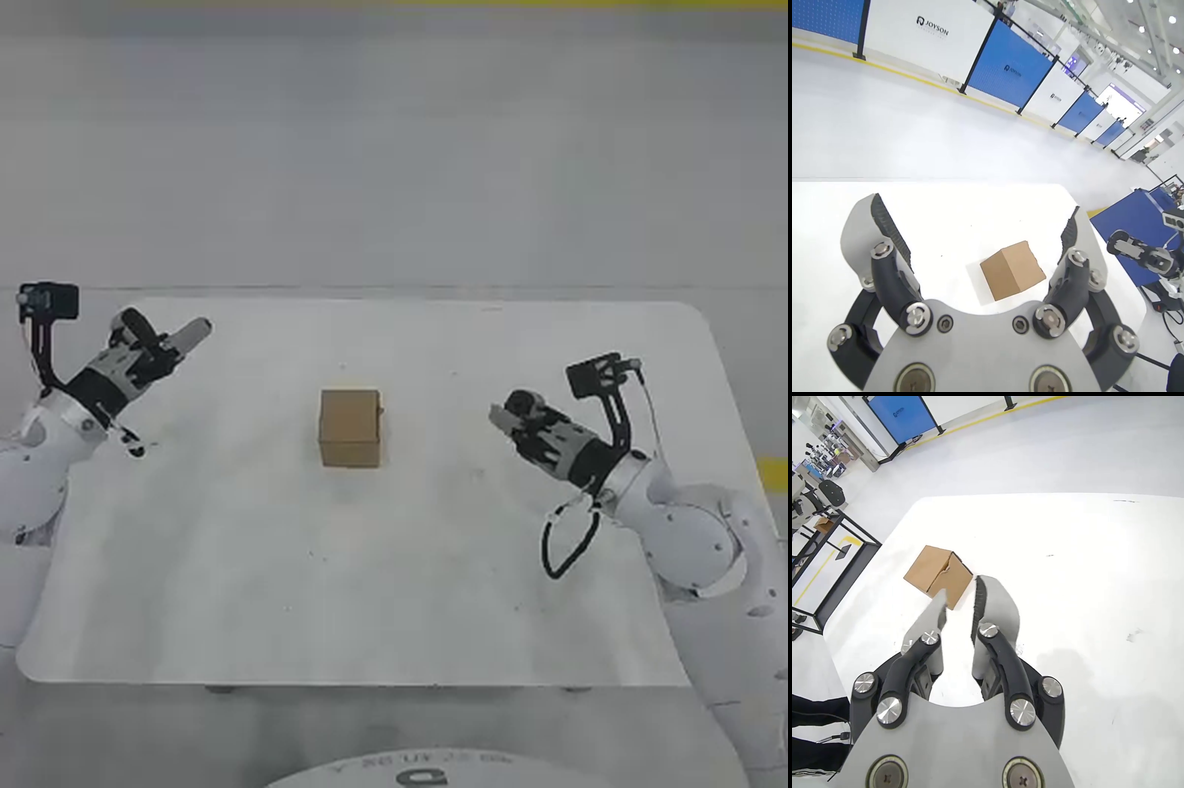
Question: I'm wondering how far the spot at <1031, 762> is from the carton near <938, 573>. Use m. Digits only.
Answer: 0.275

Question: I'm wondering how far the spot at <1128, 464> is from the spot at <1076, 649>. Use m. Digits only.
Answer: 1.547

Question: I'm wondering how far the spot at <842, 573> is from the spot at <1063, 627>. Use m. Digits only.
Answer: 1.663

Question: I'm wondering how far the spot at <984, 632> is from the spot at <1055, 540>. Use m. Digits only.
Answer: 0.289

